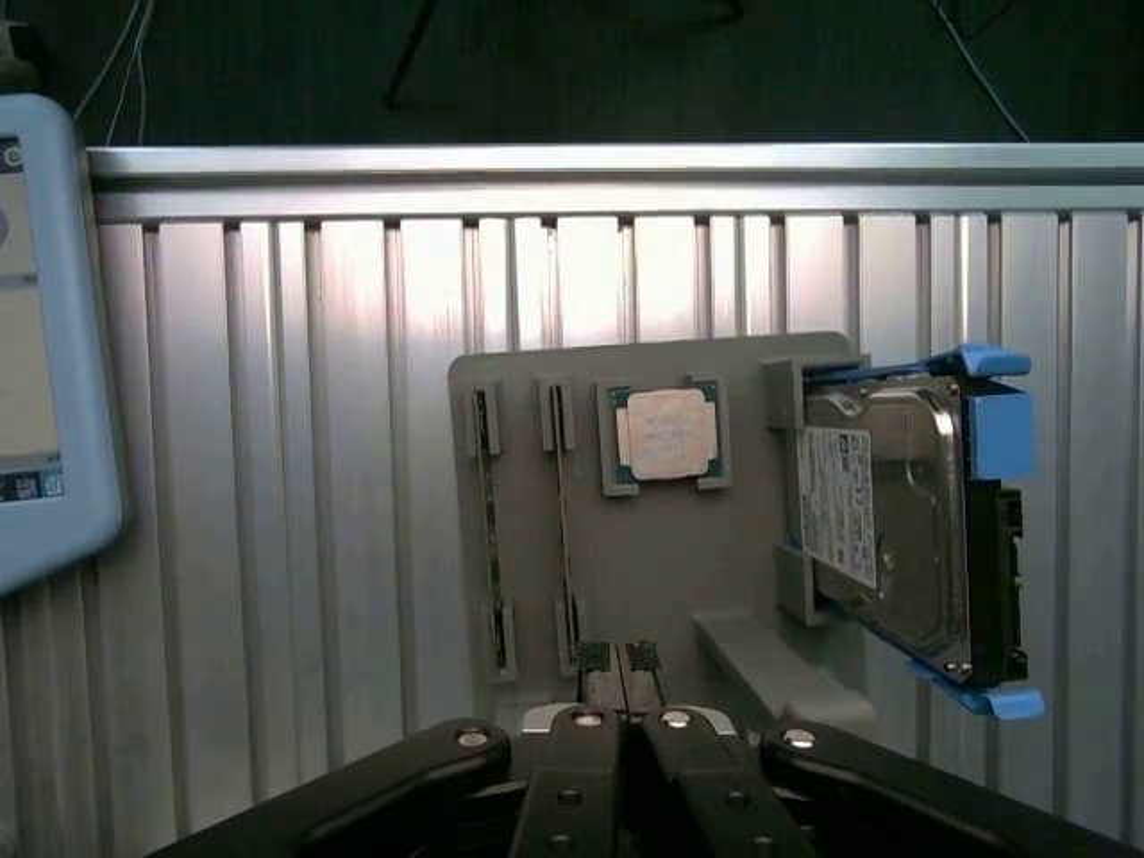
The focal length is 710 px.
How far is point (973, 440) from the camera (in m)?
0.213
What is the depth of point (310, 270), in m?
0.358
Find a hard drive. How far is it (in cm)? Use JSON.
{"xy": [907, 531], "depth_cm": 24.6}
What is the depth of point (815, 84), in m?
1.202
